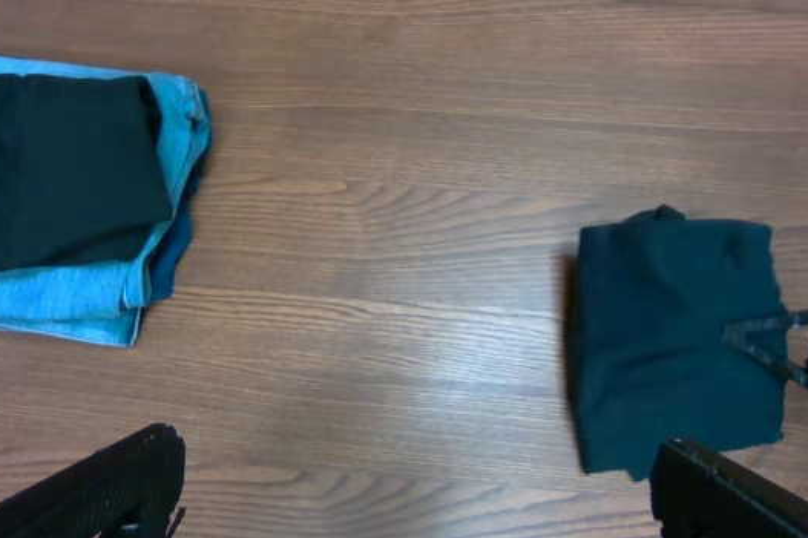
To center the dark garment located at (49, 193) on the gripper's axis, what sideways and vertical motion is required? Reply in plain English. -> The gripper should go 11.7 inches left and 1.6 inches down.
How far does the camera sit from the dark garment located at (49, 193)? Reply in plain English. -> Looks like 15.5 inches.
